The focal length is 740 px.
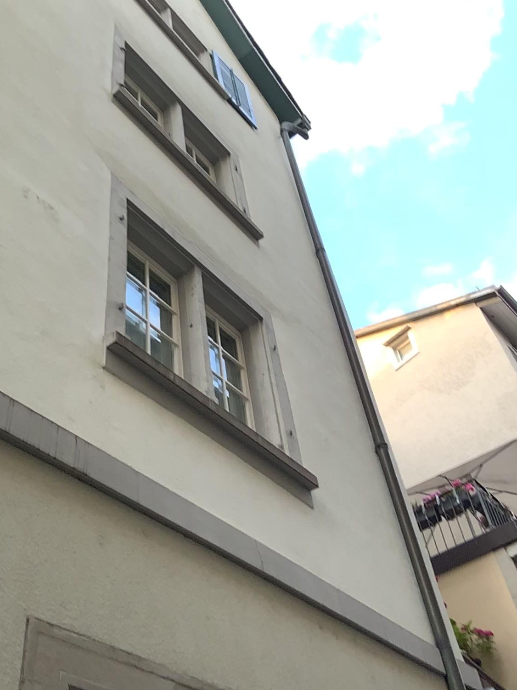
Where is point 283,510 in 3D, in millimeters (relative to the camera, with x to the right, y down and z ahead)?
(146, 983, 4338)

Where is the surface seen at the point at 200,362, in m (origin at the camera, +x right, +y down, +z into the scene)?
(-0.38, 0.12, 4.90)

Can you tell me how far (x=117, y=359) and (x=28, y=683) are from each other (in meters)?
1.74

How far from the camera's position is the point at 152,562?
9.96ft

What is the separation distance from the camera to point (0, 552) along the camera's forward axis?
96.3 inches

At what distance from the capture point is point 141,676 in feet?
8.70

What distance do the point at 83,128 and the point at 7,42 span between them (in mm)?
659

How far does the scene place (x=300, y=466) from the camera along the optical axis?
4767 mm

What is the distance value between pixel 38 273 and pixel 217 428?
4.27 feet

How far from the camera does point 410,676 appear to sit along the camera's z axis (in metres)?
4.35

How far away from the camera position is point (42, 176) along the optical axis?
13.6ft

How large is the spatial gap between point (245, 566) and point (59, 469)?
115 cm

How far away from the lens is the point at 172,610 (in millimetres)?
2967

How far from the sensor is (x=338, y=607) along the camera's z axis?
400 cm

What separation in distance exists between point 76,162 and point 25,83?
0.56 m

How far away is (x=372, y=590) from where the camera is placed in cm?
491

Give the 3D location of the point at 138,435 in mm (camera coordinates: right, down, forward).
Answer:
(-574, 432, 3527)
